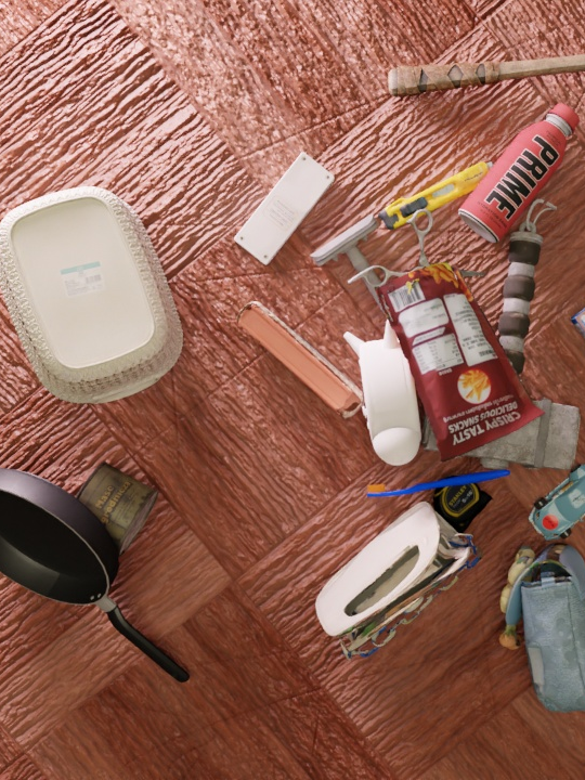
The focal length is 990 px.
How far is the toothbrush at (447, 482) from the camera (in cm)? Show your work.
Opposite edges: (366, 492), (509, 474)
Real span across the view ≈ 17.0 cm
Apparent span = sqrt((509 - 366)^2 + (492 - 474)^2) = 144 px
Depth = focal length * real span / apparent span = 990 * 17.0 / 144 = 116.9 cm
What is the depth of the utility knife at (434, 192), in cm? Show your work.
Opposite edges: (377, 218), (491, 163)
Real span across the view ≈ 15.4 cm
Apparent span = sqrt((491 - 377)^2 + (218 - 163)^2) = 127 px
Depth = focal length * real span / apparent span = 990 * 15.4 / 127 = 120.0 cm
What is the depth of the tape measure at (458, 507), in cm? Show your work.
Opposite edges: (434, 490), (470, 524)
Real span across the view ≈ 6.0 cm
Apparent span = sqrt((470 - 434)^2 + (524 - 490)^2) = 50 px
Depth = focal length * real span / apparent span = 990 * 6.0 / 50 = 118.8 cm
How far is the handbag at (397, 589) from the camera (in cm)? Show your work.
Opposite edges: (329, 636), (452, 526)
Real span across the view ≈ 18.6 cm
Apparent span = sqrt((452 - 329)^2 + (636 - 526)^2) = 165 px
Depth = focal length * real span / apparent span = 990 * 18.6 / 165 = 111.6 cm
